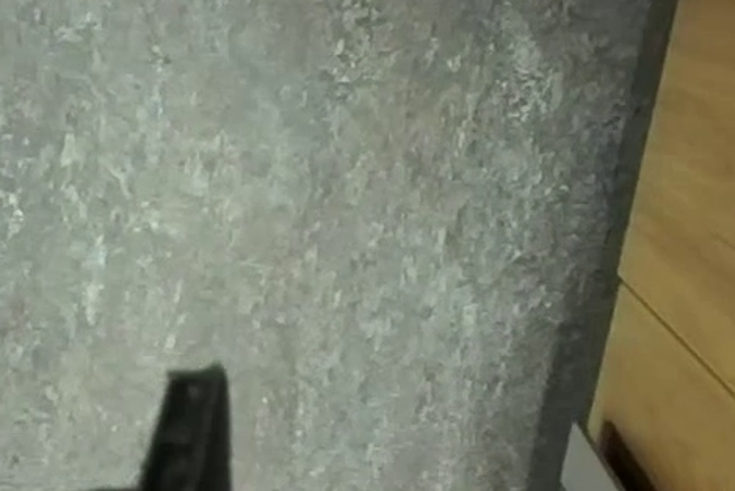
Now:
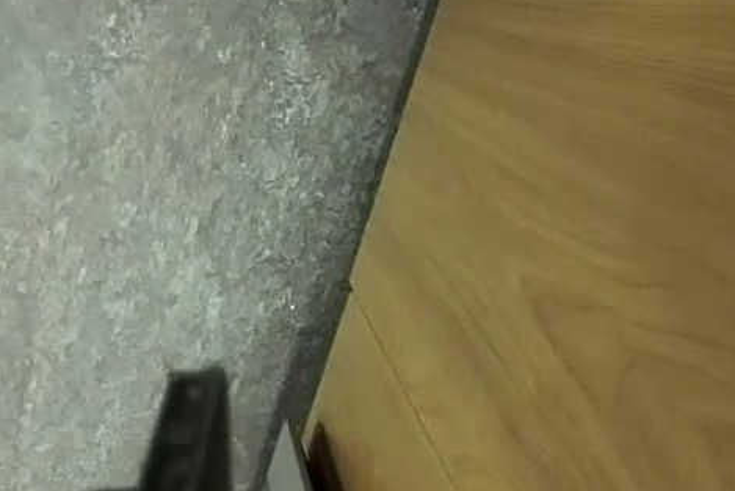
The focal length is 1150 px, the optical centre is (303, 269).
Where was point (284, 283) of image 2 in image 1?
[537, 281]
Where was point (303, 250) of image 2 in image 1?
[553, 246]
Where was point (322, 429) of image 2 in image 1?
[612, 427]
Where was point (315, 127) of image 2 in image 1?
[553, 121]
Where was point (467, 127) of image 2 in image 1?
out of view
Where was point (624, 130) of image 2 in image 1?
out of view
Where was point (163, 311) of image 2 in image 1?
[420, 324]
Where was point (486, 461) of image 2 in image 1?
out of view
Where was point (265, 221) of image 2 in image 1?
[512, 223]
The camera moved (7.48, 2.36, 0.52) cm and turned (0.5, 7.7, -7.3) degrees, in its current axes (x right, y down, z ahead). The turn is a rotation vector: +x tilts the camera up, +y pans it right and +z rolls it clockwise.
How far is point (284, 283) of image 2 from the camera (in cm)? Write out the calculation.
Match in image 1: (537, 281)
Lens distortion: small
With the camera's turn undone = (537, 281) rotated by (-0.5, -7.7, 7.3) degrees = (376, 310)
Shift in x = 376 - 284 = 92 px
Pixels from centre = 376 - 303 = 73 px
Depth = (focal length * move right - pixels from centre * move ahead) / shift = (1150 * 7.48 - 73 * 0.52) / 92 = (8602 - 37.96) / 92 = 8564.04 / 92 = 93.1 cm
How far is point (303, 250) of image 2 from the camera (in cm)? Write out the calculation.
Match in image 1: (553, 246)
Lens distortion: small
With the camera's turn undone = (553, 246) rotated by (-0.5, -7.7, 7.3) degrees = (395, 278)
Shift in x = 395 - 303 = 92 px
Pixels from centre = 395 - 303 = 92 px
Depth = (focal length * move right - pixels from centre * move ahead) / shift = (1150 * 7.48 - 92 * 0.52) / 92 = (8602 - 47.84) / 92 = 8554.16 / 92 = 93.0 cm
